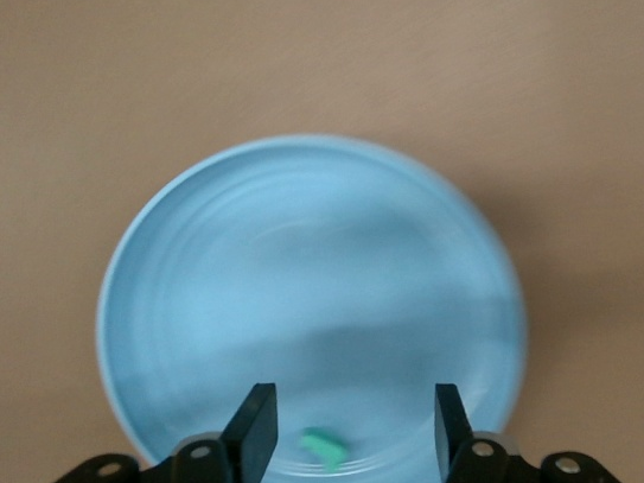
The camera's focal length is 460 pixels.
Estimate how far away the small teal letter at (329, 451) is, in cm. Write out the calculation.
True size ≈ 2.5 cm
Endpoints: (308, 430), (342, 463)
Apparent size = √((342 − 308)² + (463 − 430)²) = 47 px
Depth = focal length × true size / apparent size = 460 × 2.5 / 47 = 24.5 cm
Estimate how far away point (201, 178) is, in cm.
20.5
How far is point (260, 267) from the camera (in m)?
0.226
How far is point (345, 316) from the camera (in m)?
0.231
